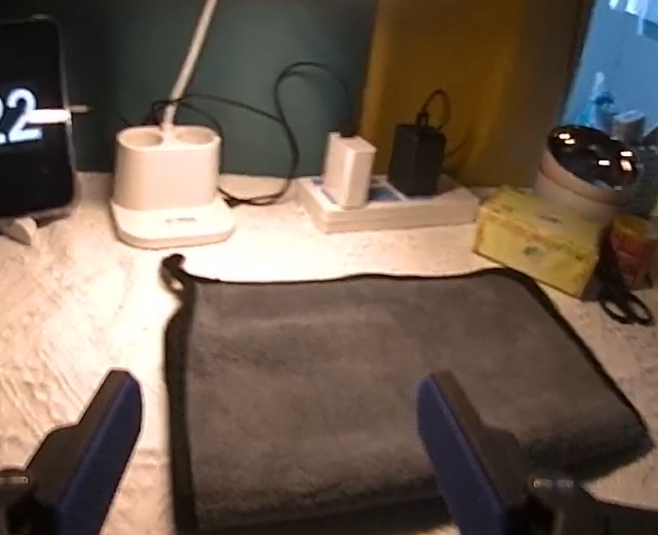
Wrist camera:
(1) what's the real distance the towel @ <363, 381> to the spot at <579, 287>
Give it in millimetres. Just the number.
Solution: 254
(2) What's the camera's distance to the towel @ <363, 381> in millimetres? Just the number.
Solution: 302
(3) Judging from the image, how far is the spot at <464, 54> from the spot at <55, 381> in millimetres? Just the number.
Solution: 484
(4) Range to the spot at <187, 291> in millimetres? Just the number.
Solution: 336
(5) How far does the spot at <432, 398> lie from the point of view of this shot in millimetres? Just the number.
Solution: 110
